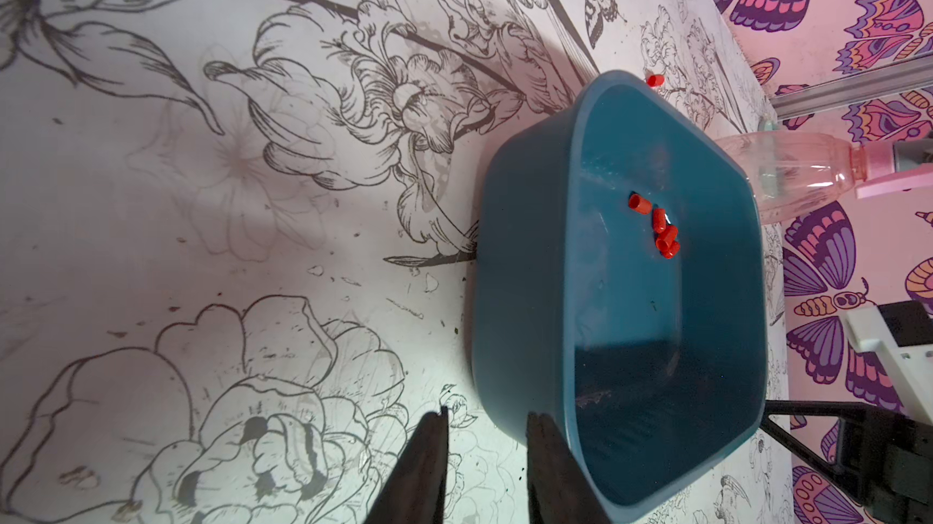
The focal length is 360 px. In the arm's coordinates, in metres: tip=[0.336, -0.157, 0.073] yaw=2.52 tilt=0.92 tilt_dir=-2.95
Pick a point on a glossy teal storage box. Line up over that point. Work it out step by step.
Glossy teal storage box: pixel (621, 340)
Spot straight below the gripper: (379, 384)
Offset right in the picture ≈ 0.172 m
Offset up in the picture ≈ 0.000 m
Picture right, in the arm's axes = (cos(yaw), sin(yaw)) = (cos(2.52), sin(2.52)) = (-0.813, 0.582)
Picture up, in the arm's axes = (-sin(yaw), cos(yaw)) = (-0.582, -0.813)
Move = offset right * picture right + offset up * picture up = 0.172 * (-0.813, 0.582) + 0.000 * (-0.582, -0.813) = (-0.140, 0.100) m
Goal = tip + move = (0.336, -0.157) + (-0.140, 0.100) = (0.196, -0.057) m
Length of the move = sqrt((-0.140)^2 + 0.100^2) = 0.172 m
Lined up to begin with (within 0.02 m)? 0.172 >= 0.02, so no
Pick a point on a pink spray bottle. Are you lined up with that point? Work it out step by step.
Pink spray bottle: pixel (801, 169)
Spot straight below the gripper: (379, 384)
Offset right in the picture ≈ 0.320 m
Offset up in the picture ≈ 0.123 m
Picture right, in the arm's axes = (cos(yaw), sin(yaw)) = (cos(2.52), sin(2.52)) = (-0.813, 0.582)
Picture up, in the arm's axes = (-sin(yaw), cos(yaw)) = (-0.582, -0.813)
Move = offset right * picture right + offset up * picture up = 0.320 * (-0.813, 0.582) + 0.123 * (-0.582, -0.813) = (-0.332, 0.086) m
Goal = tip + move = (0.336, -0.157) + (-0.332, 0.086) = (0.004, -0.071) m
Length of the move = sqrt((-0.332)^2 + 0.086^2) = 0.343 m
Lined up (within 0.02 m)? 0.343 >= 0.02, so no
